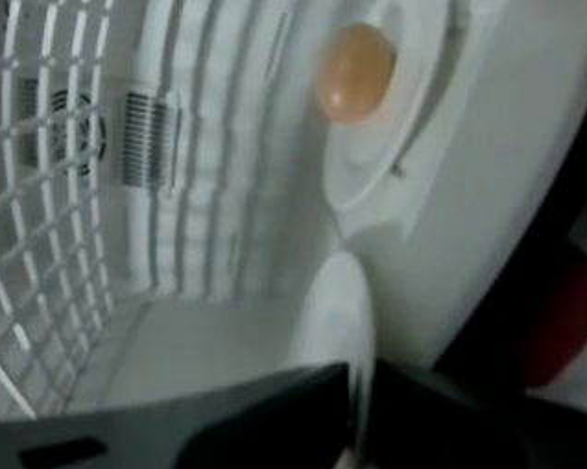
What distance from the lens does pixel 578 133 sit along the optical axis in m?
0.047

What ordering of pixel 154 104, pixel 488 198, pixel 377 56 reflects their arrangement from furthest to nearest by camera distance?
pixel 154 104 > pixel 377 56 > pixel 488 198

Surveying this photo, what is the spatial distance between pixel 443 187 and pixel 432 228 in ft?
0.050

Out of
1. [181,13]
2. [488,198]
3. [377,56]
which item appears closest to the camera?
[488,198]

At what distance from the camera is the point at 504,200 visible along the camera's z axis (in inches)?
2.52

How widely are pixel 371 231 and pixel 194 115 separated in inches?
7.51

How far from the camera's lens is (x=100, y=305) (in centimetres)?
25.9

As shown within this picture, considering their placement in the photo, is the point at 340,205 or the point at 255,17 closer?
the point at 340,205

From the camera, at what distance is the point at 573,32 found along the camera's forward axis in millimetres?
39

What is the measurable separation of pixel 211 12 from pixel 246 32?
0.111 feet

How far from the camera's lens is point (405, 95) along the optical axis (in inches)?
4.33

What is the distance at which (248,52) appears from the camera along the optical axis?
0.685 ft

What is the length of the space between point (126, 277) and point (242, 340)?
0.155m

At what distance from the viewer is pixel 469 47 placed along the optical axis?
74mm

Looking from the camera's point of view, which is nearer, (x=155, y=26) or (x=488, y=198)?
(x=488, y=198)

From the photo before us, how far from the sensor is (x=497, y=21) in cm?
6.2

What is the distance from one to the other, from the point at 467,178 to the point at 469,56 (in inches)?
1.80

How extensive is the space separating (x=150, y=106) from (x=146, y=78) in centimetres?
2.4

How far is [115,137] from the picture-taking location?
0.237 metres

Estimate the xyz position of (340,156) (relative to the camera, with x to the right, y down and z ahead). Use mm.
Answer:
(31, -53, 182)

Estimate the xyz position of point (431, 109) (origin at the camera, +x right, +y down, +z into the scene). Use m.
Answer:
(0.052, -0.050, 0.094)

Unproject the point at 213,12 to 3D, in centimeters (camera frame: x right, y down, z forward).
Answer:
(-7.2, -17.6, 19.1)

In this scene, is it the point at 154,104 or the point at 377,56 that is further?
the point at 154,104
